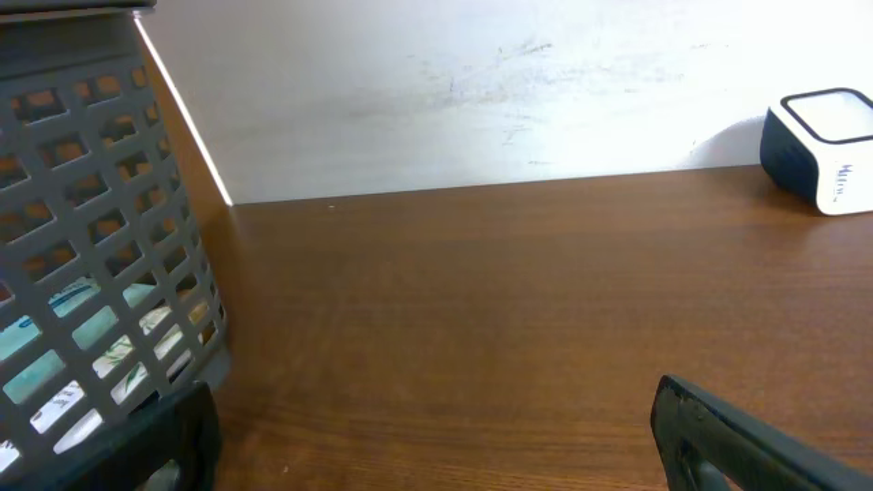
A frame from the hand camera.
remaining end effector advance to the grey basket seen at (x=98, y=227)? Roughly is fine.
~0.17m.

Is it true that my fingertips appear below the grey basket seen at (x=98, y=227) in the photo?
Yes.

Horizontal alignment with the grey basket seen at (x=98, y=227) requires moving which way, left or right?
Left.

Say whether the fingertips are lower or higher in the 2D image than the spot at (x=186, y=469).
Higher.

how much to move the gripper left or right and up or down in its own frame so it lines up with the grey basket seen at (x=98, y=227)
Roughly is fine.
Left by 0.20m, down by 0.03m.

